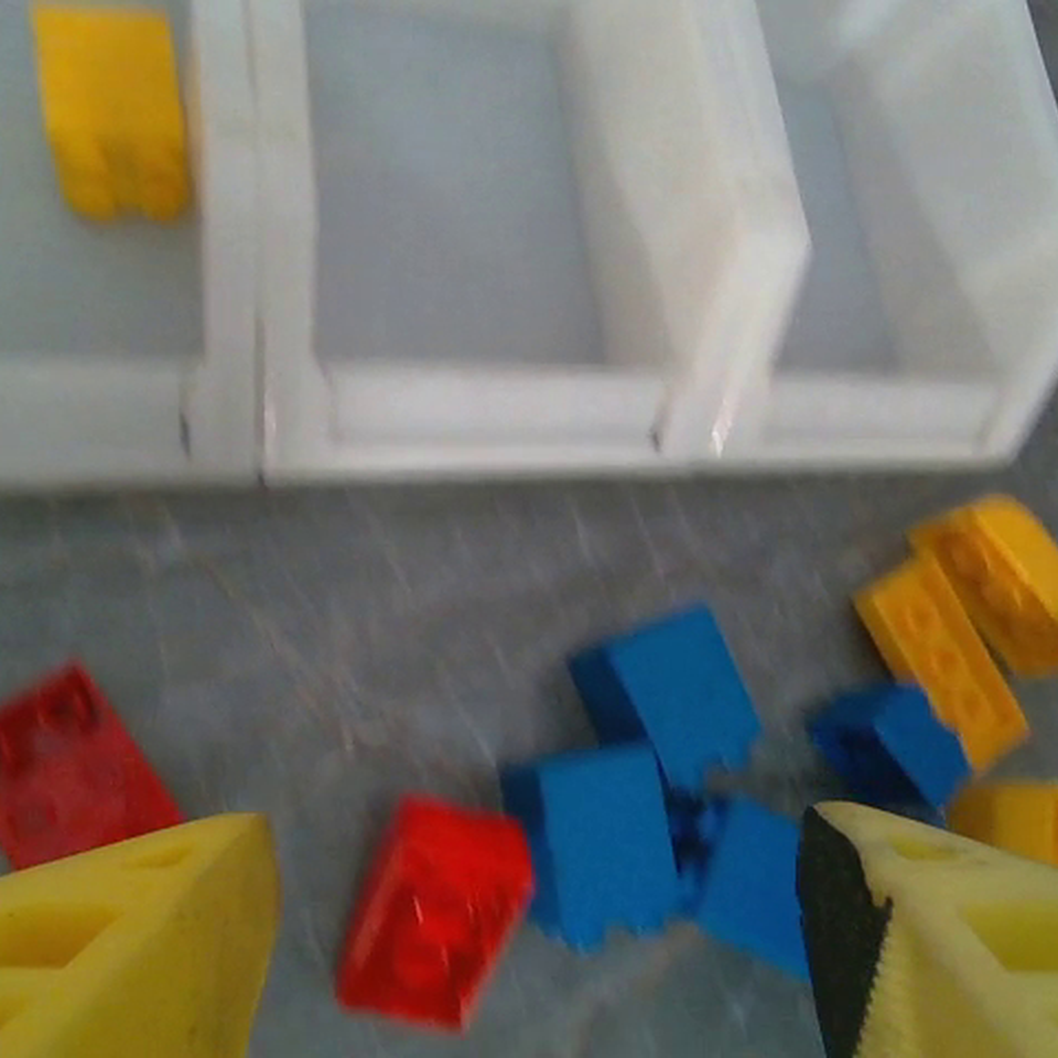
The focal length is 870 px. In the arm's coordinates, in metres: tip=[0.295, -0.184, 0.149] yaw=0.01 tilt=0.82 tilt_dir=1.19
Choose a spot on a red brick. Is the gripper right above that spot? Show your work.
Red brick: at (433, 911)
Going straight down, the gripper lands at: (331, 820)
Error right in the picture ≈ 0.021 m
Error up in the picture ≈ -0.019 m
Picture right, in the arm's axes = (cos(yaw), sin(yaw)) = (cos(0.01), sin(0.01)) = (1.000, 0.010)
Picture up, in the arm's axes = (-sin(yaw), cos(yaw)) = (-0.010, 1.000)
Move = error right × picture right + error up × picture up = 0.021 × (1.000, 0.010) + (-0.019) × (-0.010, 1.000) = (0.021, -0.019) m
New position = tip + move = (0.295, -0.184) + (0.021, -0.019) = (0.316, -0.203) m
Length of the move = √(0.021² + (-0.019)²) = 0.028 m
Lined up (within 0.02 m)? 0.028 ≥ 0.02, so no
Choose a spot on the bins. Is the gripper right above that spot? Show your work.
Bins: at (490, 408)
Going straight down, the gripper lands at: (331, 820)
Error right in the picture ≈ 0.028 m
Error up in the picture ≈ 0.099 m
Picture right, in the arm's axes = (cos(yaw), sin(yaw)) = (cos(0.01), sin(0.01)) = (1.000, 0.010)
Picture up, in the arm's axes = (-sin(yaw), cos(yaw)) = (-0.010, 1.000)
Move = error right × picture right + error up × picture up = 0.028 × (1.000, 0.010) + 0.099 × (-0.010, 1.000) = (0.027, 0.099) m
New position = tip + move = (0.295, -0.184) + (0.027, 0.099) = (0.322, -0.085) m
Length of the move = √(0.027² + 0.099²) = 0.103 m
Lined up (within 0.02 m)? 0.103 ≥ 0.02, so no
